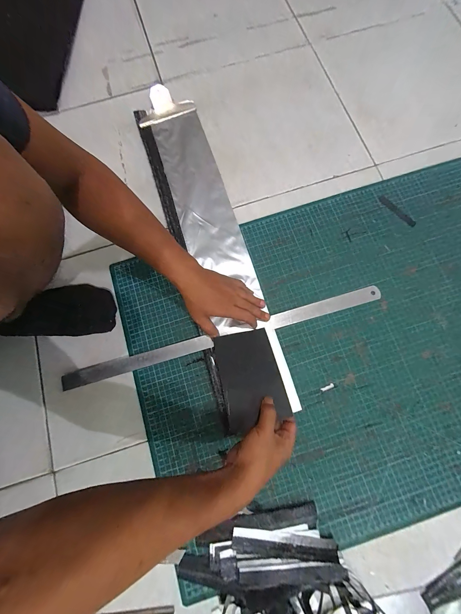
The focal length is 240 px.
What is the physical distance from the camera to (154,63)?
62.8cm

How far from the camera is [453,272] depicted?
471 mm

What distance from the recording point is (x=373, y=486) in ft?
1.310

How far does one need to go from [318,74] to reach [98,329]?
2.762ft

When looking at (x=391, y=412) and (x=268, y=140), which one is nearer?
(x=391, y=412)

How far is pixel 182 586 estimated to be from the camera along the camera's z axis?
0.378 metres

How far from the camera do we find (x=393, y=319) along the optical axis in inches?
17.92

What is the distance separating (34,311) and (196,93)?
639 mm

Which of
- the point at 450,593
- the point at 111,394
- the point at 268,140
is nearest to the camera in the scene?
the point at 450,593

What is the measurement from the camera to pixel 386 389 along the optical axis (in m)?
0.430

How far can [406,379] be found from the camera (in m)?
0.434

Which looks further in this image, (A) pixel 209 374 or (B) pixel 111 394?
(B) pixel 111 394

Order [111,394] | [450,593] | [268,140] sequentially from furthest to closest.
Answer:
[111,394] > [268,140] > [450,593]

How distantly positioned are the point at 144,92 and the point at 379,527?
1037mm

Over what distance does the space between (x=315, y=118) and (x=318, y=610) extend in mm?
965

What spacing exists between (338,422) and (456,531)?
9.38 inches

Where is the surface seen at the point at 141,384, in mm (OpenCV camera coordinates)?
(-167, 146, 445)

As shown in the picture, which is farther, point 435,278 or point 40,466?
point 435,278

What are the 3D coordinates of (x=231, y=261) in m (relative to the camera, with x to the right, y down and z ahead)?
(0.002, -0.093, 0.485)

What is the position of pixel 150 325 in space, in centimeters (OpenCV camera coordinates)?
(-15.8, 3.7, 46.9)

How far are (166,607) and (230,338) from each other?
16.84 inches

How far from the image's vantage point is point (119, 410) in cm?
65.8

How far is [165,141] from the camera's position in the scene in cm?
55.8
